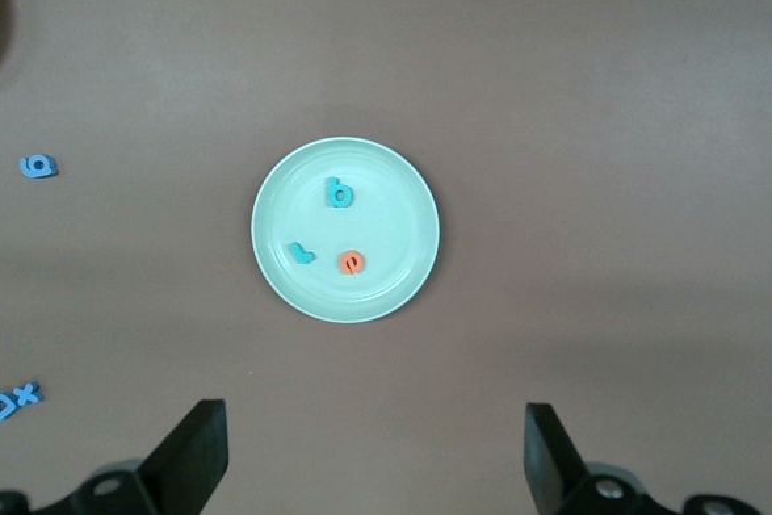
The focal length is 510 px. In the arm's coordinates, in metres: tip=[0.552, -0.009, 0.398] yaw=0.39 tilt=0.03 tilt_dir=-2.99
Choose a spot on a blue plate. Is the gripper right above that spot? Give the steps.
Blue plate: at (345, 226)
Spot straight below the gripper: (411, 245)
Offset right in the image ≈ -0.071 m
Offset up in the image ≈ 0.021 m
Image right, in the arm's axes = (cos(yaw), sin(yaw)) = (cos(0.39), sin(0.39)) = (0.925, 0.380)
Image up, in the arm's axes = (-sin(yaw), cos(yaw)) = (-0.380, 0.925)
Move = offset right × image right + offset up × image up = -0.071 × (0.925, 0.380) + 0.021 × (-0.380, 0.925) = (-0.074, -0.008) m
New position = tip + move = (0.552, -0.009) + (-0.074, -0.008) = (0.478, -0.017) m
Length of the move = √((-0.074)² + (-0.008)²) = 0.074 m
Lined up (within 0.02 m)? 0.074 ≥ 0.02, so no
